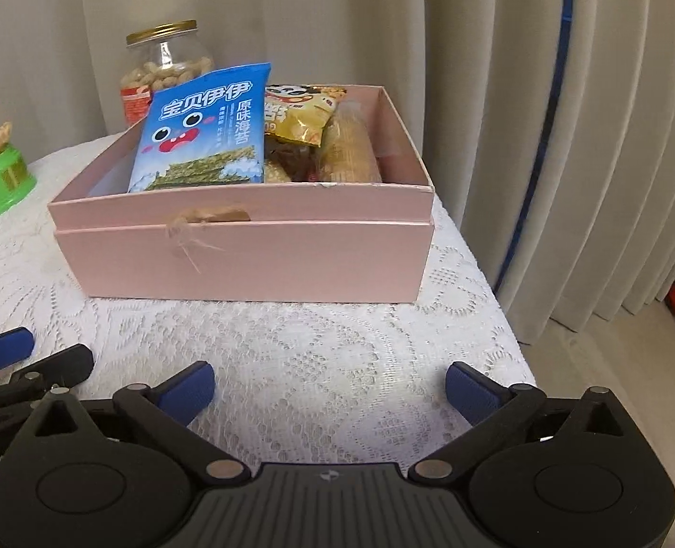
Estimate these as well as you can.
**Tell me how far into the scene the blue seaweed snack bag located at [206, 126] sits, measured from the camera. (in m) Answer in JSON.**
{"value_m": 0.201}

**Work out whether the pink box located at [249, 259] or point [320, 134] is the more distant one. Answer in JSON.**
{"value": "point [320, 134]"}

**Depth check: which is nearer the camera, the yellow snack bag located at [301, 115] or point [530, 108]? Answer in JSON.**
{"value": "yellow snack bag located at [301, 115]"}

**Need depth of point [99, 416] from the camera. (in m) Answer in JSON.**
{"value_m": 0.071}

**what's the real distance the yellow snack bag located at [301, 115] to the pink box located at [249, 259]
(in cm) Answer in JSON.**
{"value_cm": 13.1}

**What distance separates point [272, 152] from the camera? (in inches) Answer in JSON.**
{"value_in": 9.7}

